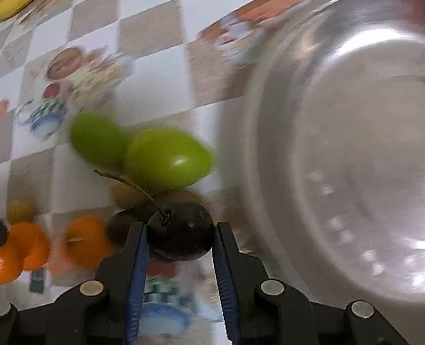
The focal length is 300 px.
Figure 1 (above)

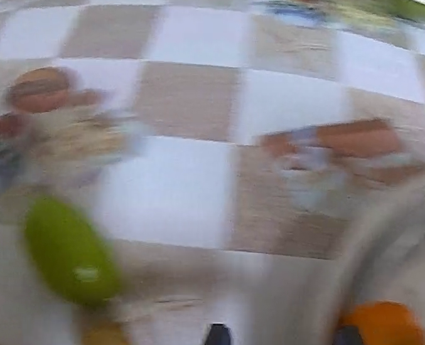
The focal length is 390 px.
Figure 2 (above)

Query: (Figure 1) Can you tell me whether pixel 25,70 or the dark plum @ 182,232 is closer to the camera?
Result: The dark plum @ 182,232, I think.
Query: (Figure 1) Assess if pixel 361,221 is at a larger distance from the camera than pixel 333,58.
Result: no
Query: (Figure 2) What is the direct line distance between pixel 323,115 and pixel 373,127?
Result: That's roughly 33 mm.
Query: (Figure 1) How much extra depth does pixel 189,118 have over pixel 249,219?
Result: Approximately 30 mm.
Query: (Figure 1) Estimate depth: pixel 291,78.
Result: Depth: 181 mm.
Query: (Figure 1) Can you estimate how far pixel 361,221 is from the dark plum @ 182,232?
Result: roughly 109 mm
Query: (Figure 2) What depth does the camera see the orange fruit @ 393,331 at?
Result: Around 131 mm.
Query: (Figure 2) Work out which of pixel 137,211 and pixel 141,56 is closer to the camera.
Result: Pixel 137,211, I think.
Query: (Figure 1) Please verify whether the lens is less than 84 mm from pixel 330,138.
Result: no
